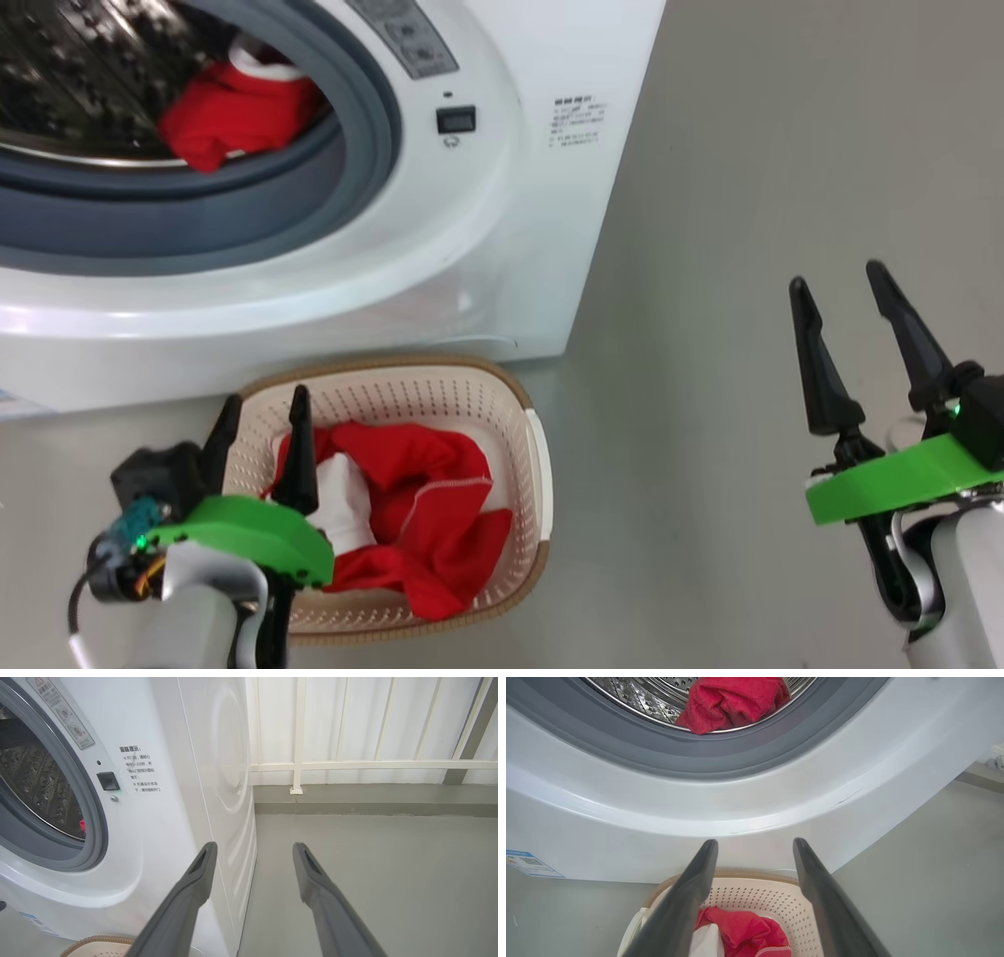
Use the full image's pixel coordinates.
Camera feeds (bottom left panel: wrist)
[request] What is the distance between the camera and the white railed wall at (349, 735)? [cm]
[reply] Maybe 102.9 centimetres.
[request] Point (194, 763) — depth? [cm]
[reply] It's 23.1 centimetres away.
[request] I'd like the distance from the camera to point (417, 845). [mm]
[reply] Point (417, 845) sits about 788 millimetres away.
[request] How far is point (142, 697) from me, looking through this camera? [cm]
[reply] The camera is 15.7 centimetres from point (142, 697).
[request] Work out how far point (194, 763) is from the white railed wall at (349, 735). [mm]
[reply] It's about 1110 millimetres.
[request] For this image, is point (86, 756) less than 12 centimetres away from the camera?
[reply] No
